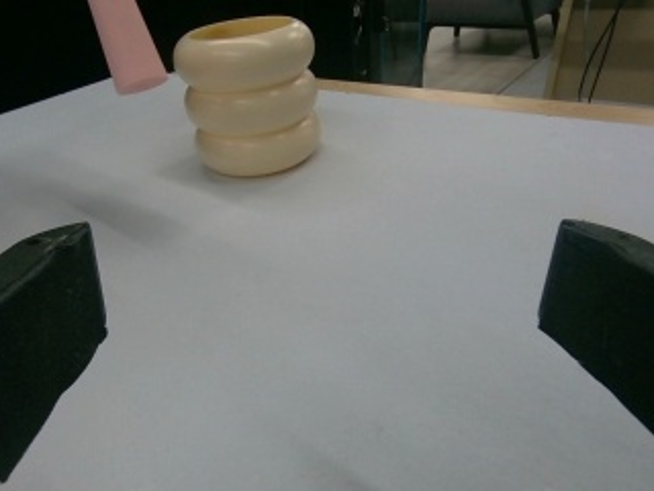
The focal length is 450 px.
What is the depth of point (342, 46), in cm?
151.6
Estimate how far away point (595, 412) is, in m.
0.155
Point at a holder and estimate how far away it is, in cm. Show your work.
Location: (252, 97)
Edge pixels: (184, 105), (316, 89)
Apparent span = √((316 − 184)² + (105 − 89)²) = 133 px
Real span ≈ 9.8 cm
Depth = focal length × real span ÷ apparent span = 450 × 9.8 ÷ 133 = 33.2 cm
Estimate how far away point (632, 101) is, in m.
1.259
